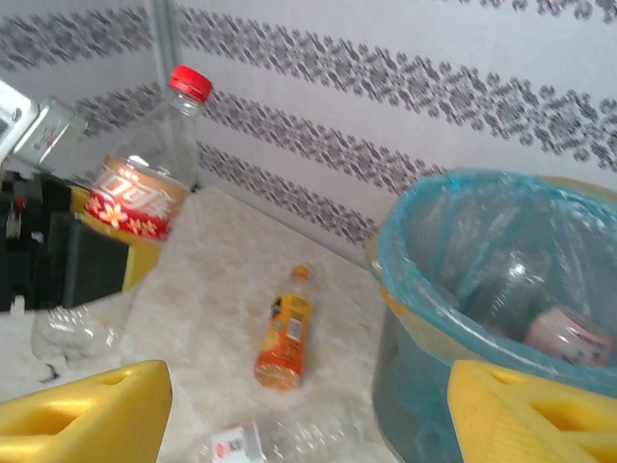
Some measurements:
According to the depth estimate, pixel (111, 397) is 71 mm from the camera.
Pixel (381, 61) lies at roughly 518 mm from the camera.
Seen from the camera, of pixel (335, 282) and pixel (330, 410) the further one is pixel (335, 282).
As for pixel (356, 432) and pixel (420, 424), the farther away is pixel (356, 432).
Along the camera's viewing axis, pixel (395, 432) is 439 mm out.
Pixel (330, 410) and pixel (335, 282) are 237 mm apart.
